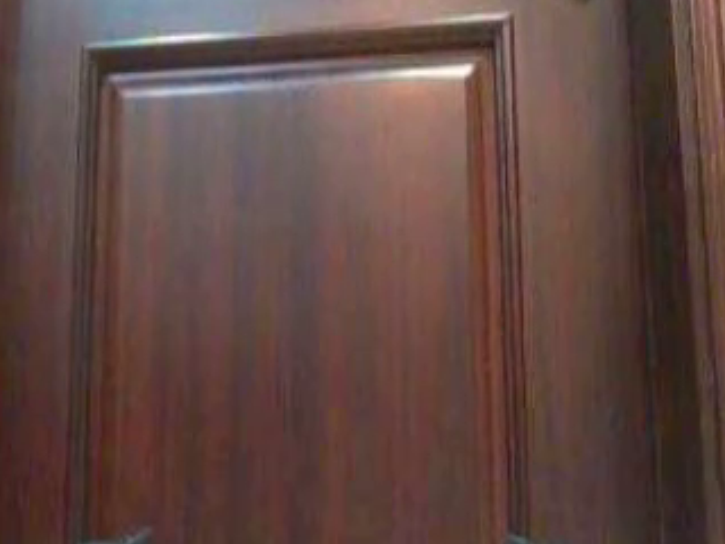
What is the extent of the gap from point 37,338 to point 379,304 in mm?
351

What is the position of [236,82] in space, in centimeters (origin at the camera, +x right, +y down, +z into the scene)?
(-13.4, -15.0, 76.9)

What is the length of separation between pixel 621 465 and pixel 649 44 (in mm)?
297

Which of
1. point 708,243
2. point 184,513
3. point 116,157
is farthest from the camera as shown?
point 116,157

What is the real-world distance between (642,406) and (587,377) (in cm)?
5.1

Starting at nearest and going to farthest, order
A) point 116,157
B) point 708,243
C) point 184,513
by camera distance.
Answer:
1. point 708,243
2. point 184,513
3. point 116,157

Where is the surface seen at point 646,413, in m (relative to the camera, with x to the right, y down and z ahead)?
(0.260, 0.098, 0.696)

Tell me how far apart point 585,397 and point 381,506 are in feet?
0.679

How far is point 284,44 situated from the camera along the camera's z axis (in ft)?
2.537

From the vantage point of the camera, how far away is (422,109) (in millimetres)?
760

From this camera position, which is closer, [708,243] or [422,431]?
[708,243]

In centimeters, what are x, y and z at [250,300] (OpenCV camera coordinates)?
(-11.4, 2.1, 73.0)

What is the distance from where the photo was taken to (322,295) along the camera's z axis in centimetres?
73.0

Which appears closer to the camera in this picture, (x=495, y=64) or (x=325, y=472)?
(x=325, y=472)

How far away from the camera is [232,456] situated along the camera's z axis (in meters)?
0.706

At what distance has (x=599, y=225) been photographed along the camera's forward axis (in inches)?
28.94

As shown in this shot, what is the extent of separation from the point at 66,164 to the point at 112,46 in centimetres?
10.9

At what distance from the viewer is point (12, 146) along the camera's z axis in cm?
75.8

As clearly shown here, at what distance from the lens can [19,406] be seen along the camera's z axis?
71.1 centimetres

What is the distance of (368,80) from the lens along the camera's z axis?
76.7cm

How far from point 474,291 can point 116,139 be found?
1.280ft

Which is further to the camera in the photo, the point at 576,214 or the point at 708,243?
the point at 576,214

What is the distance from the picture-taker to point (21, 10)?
784mm
